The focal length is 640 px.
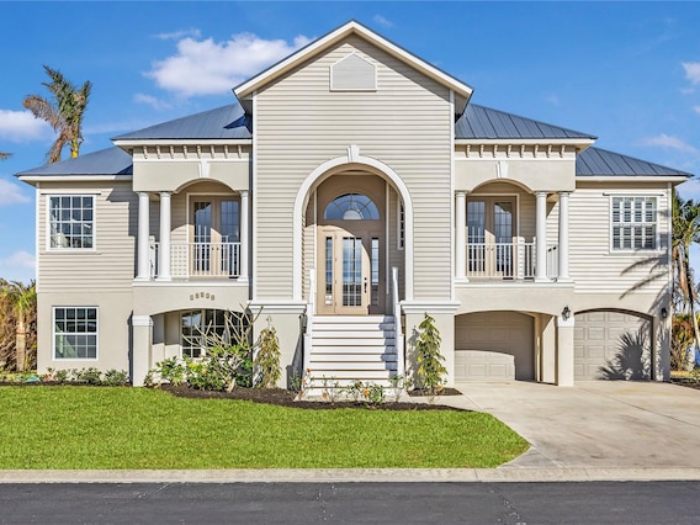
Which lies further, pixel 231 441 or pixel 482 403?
pixel 482 403

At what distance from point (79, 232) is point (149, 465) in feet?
38.1

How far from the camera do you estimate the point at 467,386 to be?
16238 mm

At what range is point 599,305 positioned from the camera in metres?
17.9

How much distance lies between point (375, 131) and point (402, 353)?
5.53m

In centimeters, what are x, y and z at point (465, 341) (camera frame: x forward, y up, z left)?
(1778, -221, -321)

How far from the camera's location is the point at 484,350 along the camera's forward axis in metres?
17.8

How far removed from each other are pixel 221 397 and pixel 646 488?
28.0 feet

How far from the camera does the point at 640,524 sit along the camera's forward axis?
6460 mm

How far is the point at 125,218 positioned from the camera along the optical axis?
18.2m

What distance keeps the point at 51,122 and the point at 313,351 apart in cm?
1777

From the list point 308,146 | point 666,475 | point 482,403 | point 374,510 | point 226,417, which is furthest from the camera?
point 308,146

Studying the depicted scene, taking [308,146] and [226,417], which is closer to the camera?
[226,417]

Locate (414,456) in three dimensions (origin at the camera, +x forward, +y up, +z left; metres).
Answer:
(8.77, -2.66, -0.89)

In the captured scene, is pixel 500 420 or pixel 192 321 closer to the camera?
pixel 500 420

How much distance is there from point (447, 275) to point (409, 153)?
317 centimetres

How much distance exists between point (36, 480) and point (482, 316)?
40.9ft

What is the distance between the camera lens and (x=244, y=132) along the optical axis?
16715 millimetres

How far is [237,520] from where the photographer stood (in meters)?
6.53

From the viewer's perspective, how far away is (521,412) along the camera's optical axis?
12.5 metres

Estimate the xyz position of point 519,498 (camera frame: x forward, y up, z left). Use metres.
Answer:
(7.29, -2.70, -1.94)

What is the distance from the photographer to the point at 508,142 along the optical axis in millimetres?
16056

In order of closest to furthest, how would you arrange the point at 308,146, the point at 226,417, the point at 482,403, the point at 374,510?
the point at 374,510 < the point at 226,417 < the point at 482,403 < the point at 308,146
